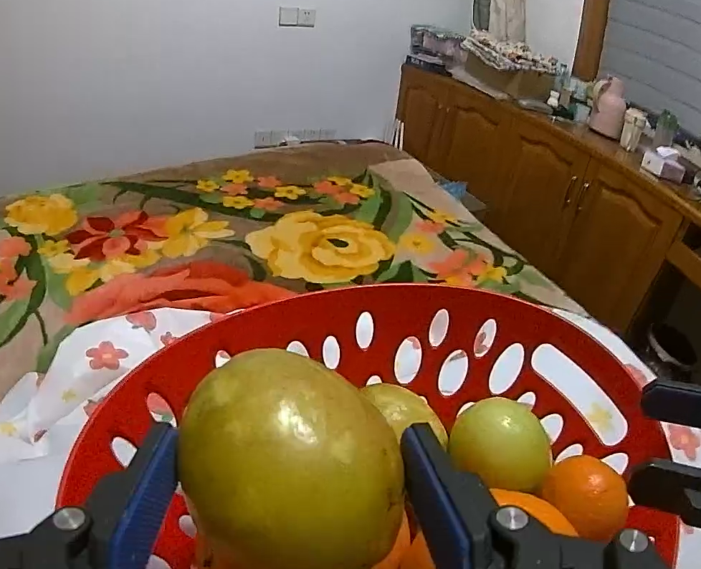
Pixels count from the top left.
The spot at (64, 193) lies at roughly 0.99 m from the camera.
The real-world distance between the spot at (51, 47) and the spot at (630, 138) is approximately 2.26 m.
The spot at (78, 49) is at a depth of 1.34 m.
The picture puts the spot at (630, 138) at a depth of 1.35 m.
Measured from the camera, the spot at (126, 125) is 1.65 m away.
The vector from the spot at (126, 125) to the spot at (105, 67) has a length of 0.29 m.
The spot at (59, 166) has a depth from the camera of 1.58 m.
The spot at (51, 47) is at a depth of 1.27 m.
